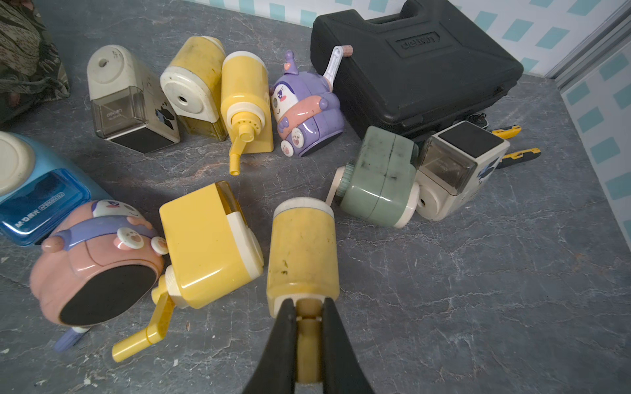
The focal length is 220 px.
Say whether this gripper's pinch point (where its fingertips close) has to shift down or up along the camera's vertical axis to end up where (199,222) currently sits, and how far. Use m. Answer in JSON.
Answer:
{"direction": "up", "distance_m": 0.025}

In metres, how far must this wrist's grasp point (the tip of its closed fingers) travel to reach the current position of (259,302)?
0.17

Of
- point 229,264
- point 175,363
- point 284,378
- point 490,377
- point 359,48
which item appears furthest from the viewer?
point 359,48

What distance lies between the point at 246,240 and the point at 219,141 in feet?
0.58

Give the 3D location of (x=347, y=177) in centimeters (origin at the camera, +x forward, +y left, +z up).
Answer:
(22.7, -3.8, 1.5)

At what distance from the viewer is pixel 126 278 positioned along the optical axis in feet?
0.60

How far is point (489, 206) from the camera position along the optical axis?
0.33m

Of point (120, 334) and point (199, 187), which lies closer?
point (120, 334)

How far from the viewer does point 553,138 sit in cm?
40.9

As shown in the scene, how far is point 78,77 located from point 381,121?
1.542 ft

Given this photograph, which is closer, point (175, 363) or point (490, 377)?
point (175, 363)

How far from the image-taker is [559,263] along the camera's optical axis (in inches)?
12.26

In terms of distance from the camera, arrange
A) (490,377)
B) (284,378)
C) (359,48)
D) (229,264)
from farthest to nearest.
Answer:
(359,48) > (490,377) > (229,264) > (284,378)

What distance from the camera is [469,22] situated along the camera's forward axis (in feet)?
1.16

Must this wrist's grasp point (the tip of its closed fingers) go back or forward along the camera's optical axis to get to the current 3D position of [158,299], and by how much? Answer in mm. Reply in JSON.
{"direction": "forward", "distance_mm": 85}

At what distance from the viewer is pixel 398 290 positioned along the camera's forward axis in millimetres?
261

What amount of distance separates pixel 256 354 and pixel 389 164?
0.731 feet

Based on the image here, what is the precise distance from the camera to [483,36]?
341 millimetres

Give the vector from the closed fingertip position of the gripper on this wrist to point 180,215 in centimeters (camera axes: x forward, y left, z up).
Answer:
(10.6, 11.9, 3.1)

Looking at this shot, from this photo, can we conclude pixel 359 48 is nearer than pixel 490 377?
No

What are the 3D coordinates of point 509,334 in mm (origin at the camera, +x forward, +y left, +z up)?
(257, -232, -154)

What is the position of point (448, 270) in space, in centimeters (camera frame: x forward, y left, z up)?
(27.9, -17.4, -9.2)

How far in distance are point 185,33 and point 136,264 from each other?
1.440 ft

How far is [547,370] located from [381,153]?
0.29 m

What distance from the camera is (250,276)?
0.647 ft

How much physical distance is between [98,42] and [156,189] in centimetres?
32.5

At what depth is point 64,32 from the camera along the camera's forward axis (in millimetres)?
389
